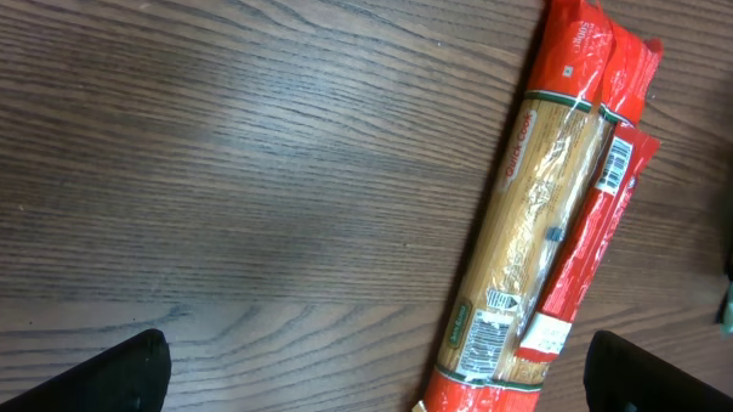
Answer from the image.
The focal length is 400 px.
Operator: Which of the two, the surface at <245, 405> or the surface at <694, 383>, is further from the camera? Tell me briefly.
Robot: The surface at <245, 405>, by depth.
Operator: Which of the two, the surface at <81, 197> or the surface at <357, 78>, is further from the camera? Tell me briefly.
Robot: The surface at <357, 78>, by depth.
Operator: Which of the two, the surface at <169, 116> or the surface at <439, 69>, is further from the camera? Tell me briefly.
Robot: The surface at <439, 69>, by depth.
